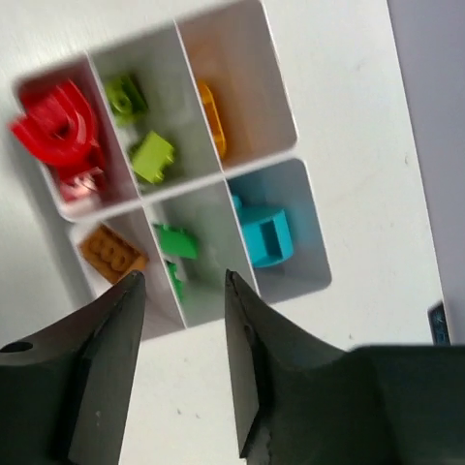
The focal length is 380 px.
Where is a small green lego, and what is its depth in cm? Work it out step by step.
Position in the image: (153, 154)
Opposite edges: (138, 174), (166, 142)
Apparent span = √((166 − 138)² + (174 − 142)²) = 43 px
True span ≈ 3.1 cm
Distance from the camera = focal length × true span / apparent span = 380 × 3.1 / 43 = 27.4 cm
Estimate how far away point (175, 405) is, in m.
0.370
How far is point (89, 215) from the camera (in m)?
0.248
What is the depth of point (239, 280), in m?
0.133
